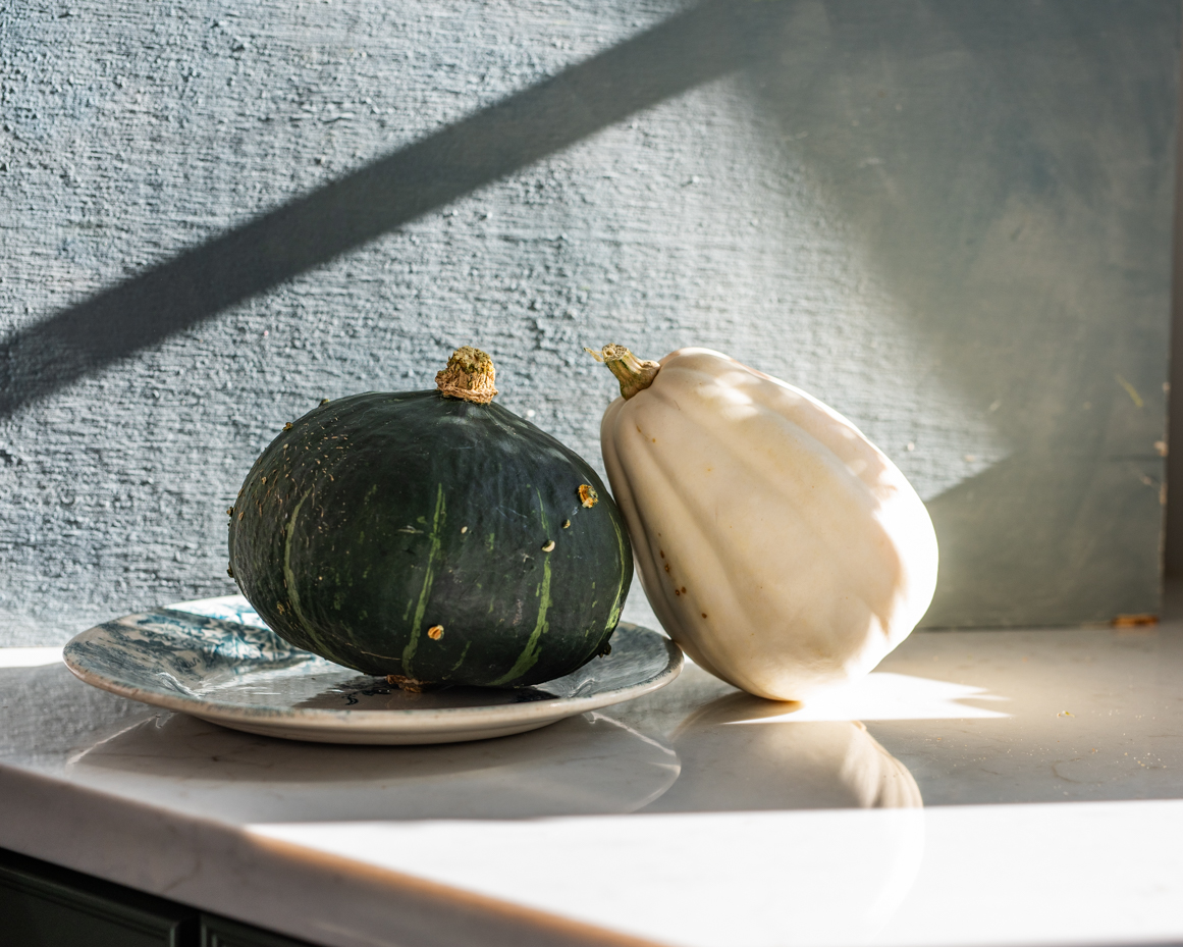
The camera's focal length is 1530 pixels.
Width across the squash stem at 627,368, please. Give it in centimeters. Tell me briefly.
Close to 1.9 centimeters.
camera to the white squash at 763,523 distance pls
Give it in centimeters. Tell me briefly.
Roughly 68.5 centimeters from the viewpoint.
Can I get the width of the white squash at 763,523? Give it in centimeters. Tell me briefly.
Around 12.5 centimeters, I'd say.
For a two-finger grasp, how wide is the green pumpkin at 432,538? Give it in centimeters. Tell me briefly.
roughly 17.2 centimeters
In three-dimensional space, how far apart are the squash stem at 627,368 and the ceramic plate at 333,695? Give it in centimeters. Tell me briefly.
About 20.8 centimeters, straight-line.
